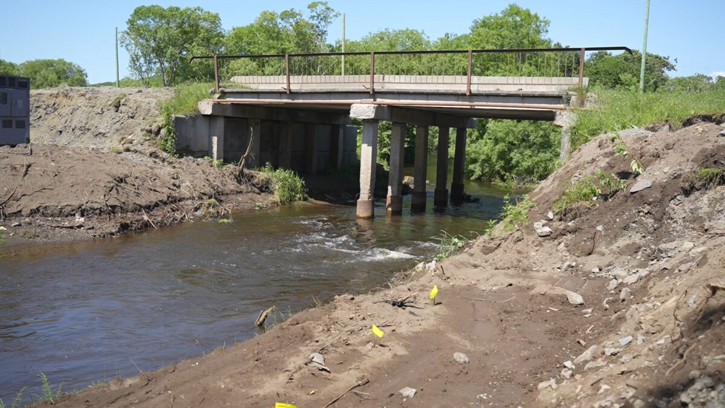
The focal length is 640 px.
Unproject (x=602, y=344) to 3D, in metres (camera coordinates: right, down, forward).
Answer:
(2.18, 1.28, 5.86)

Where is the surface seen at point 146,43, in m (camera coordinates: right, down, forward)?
(-13.28, -9.88, 39.50)

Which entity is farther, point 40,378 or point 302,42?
point 302,42

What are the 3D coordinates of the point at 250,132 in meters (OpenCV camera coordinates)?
(-4.29, -2.73, 24.58)

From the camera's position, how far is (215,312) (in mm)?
9781

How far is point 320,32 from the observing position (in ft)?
152

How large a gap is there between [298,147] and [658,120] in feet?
56.2

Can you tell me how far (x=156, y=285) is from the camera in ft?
37.2

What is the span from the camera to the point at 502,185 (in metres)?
31.2

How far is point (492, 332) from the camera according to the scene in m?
6.71

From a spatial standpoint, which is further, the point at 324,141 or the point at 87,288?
the point at 324,141

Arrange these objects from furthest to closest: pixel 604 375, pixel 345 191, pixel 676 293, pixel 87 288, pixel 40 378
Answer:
pixel 345 191
pixel 87 288
pixel 40 378
pixel 676 293
pixel 604 375

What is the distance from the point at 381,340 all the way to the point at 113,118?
20.8 meters

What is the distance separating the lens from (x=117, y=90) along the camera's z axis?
87.2 ft

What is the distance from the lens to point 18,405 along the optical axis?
20.7 ft

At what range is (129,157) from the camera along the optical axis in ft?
67.4

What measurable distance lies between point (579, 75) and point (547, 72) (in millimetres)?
15085

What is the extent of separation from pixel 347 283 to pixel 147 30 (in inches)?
1282

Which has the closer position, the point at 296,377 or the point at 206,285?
the point at 296,377

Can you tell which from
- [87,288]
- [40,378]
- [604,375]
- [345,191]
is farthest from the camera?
[345,191]

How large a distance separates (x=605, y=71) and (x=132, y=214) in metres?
34.1

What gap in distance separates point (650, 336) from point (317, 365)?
2920 millimetres

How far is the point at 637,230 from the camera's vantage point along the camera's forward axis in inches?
335
